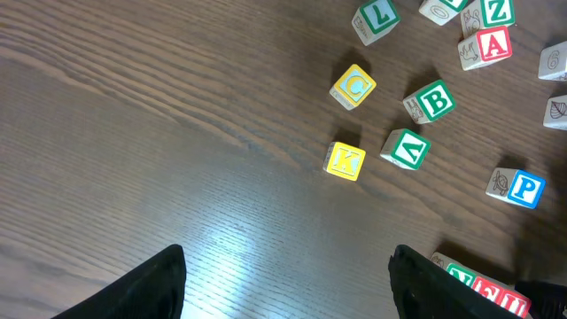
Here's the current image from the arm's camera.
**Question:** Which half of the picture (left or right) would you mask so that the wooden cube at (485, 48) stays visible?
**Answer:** Left

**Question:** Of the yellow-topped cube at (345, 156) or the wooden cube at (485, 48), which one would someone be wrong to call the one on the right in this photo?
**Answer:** The yellow-topped cube

